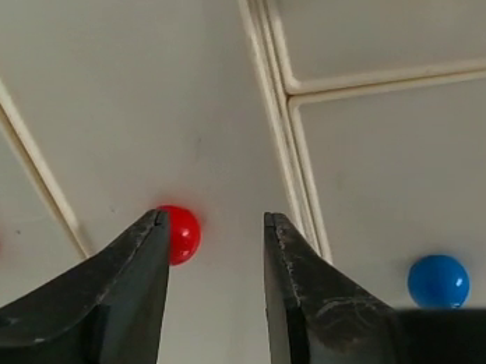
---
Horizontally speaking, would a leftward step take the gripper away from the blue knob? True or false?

true

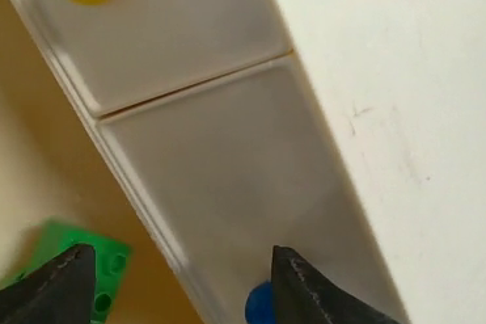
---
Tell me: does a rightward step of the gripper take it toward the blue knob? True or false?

true

